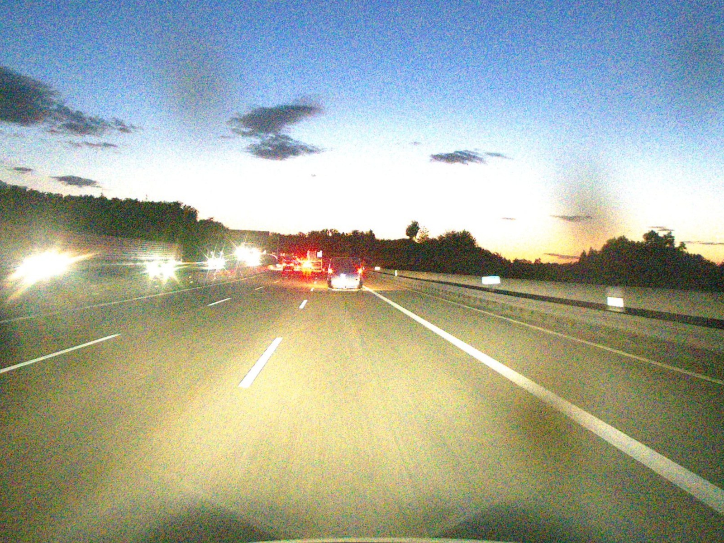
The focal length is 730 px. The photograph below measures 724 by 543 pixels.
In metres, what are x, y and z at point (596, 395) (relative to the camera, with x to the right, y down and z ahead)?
(2.90, 1.47, 9.11)

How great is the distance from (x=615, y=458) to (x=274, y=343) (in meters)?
9.40

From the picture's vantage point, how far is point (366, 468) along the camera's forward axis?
573cm

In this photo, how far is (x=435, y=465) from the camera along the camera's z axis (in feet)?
18.9

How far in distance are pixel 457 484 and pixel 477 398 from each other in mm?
3567

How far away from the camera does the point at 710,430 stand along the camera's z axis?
284 inches

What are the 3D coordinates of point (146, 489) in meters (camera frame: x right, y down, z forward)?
(-1.50, 1.45, 5.08)

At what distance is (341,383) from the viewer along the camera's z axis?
9791mm

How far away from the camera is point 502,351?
1382cm

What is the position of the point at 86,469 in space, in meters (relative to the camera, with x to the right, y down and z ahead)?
(-2.06, 1.41, 5.44)

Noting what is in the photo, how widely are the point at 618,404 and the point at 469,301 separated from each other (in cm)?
2389

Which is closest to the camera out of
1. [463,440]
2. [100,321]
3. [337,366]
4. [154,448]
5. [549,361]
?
[154,448]

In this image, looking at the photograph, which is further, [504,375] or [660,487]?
[504,375]

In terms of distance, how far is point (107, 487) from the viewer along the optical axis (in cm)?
500

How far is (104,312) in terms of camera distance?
72.2 ft

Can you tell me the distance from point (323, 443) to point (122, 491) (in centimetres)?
197

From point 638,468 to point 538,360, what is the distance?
6.81m

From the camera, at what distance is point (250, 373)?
34.0 feet

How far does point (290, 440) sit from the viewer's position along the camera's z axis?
6.53 metres

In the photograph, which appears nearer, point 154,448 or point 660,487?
point 660,487

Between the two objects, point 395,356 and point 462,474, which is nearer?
point 462,474

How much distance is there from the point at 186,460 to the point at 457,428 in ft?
8.58

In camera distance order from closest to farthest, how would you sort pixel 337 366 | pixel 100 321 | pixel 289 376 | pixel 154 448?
pixel 154 448 < pixel 289 376 < pixel 337 366 < pixel 100 321
